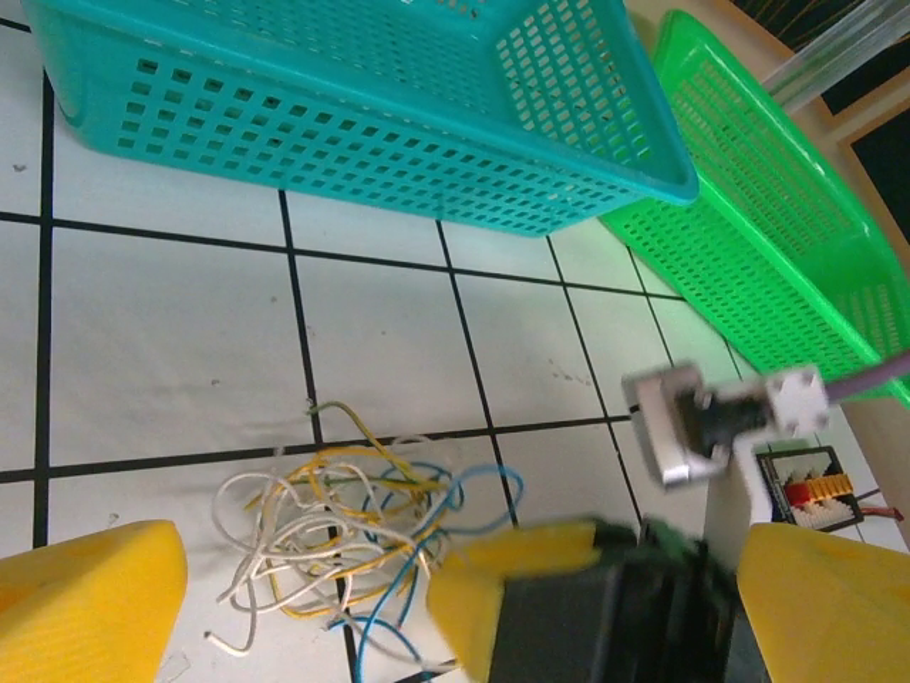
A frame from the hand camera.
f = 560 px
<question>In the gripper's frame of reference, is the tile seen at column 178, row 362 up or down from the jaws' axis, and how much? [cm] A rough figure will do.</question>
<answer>4 centimetres down</answer>
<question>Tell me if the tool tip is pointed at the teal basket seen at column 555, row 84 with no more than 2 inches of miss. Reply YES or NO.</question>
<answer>NO</answer>
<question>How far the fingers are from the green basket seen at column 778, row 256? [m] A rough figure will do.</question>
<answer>0.38 metres</answer>
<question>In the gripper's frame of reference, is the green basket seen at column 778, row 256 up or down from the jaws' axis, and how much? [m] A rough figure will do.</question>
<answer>0.05 metres down</answer>
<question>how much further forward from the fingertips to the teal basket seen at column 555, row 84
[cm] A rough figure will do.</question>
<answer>38 centimetres</answer>
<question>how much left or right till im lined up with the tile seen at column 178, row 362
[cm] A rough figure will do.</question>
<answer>11 centimetres left</answer>
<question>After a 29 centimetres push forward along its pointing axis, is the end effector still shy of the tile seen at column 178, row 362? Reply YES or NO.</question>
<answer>NO</answer>
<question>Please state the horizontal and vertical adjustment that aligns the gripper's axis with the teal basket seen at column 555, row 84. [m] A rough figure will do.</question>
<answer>0.07 metres right and 0.06 metres up</answer>
